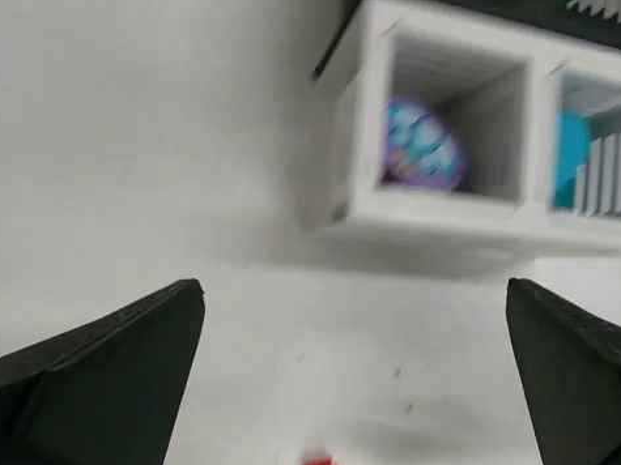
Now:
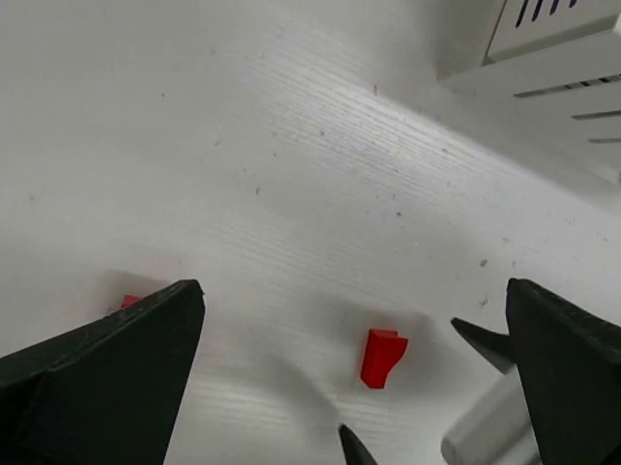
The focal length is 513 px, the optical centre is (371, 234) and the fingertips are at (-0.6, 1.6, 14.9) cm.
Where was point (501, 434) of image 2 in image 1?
out of view
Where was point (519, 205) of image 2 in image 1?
[417, 311]
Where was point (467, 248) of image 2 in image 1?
[377, 365]
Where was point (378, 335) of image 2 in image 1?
[312, 464]
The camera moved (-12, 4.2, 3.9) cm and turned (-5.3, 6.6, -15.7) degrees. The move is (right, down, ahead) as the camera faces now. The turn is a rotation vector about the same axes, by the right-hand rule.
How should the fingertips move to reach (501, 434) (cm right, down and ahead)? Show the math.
Same point in image 1: out of view, so can't triangulate
Estimated depth ≈ 13.7 cm
Right of the camera = (x - centre x) × depth / focal length = (501 - 371) × 13.7 / 513 = 3.5 cm
Down from the camera = (y - centre y) × depth / focal length = (434 - 234) × 13.7 / 513 = 5.3 cm
Offset = (right, down, depth) - fingertips = (3.5, 5.3, 13.7) - (-0.6, 1.6, 14.9) = (4.1, 3.7, -1.2) cm
If I closed now, would that point be between the fingertips? maybe
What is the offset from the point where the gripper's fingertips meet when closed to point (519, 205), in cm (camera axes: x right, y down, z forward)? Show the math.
Same point in image 1: (417, 311)
Lens distortion: small
Corrected for the turn = (417, 311) rotated by (5.3, -6.6, 15.7) degrees = (342, 265)
Parallax in x = 342 - 519 = -177 px
Pixels from centre = 342 - 371 = -29 px
Depth = (focal length × move right - pixels from centre × move ahead) / parallax = (513 × (-12) - (-29) × 3.9) / (-177) = (-6156 - (-113.1)) / (-177) = -6042.9 / (-177) = 34.1 cm
Right of the camera = (x - centre x) × depth / focal length = (519 - 371) × 34.1 / 513 = 9.8 cm
Down from the camera = (y - centre y) × depth / focal length = (205 - 234) × 34.1 / 513 = -1.9 cm
Offset = (right, down, depth) - fingertips = (9.8, -1.9, 34.1) - (-0.6, 1.6, 14.9) = (10.4, -3.5, 19.2) cm
If I closed now, would that point be between the fingertips? no
